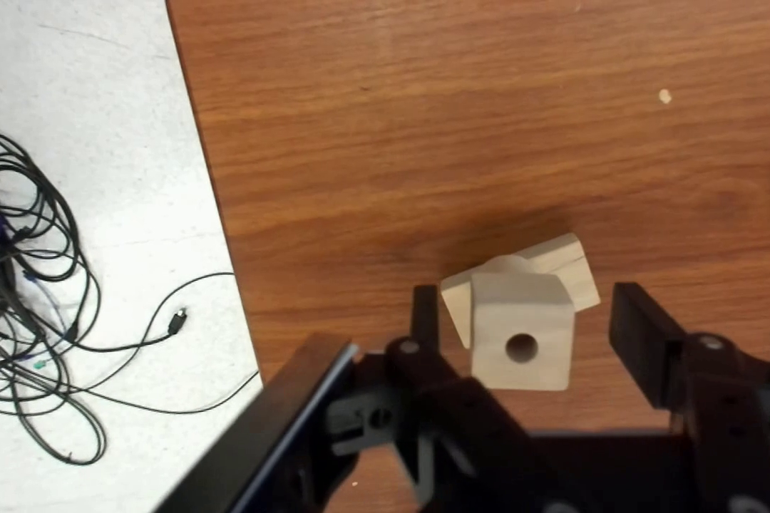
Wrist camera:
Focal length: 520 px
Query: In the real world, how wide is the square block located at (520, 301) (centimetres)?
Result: 3.0
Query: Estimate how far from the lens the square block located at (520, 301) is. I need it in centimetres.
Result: 15.4
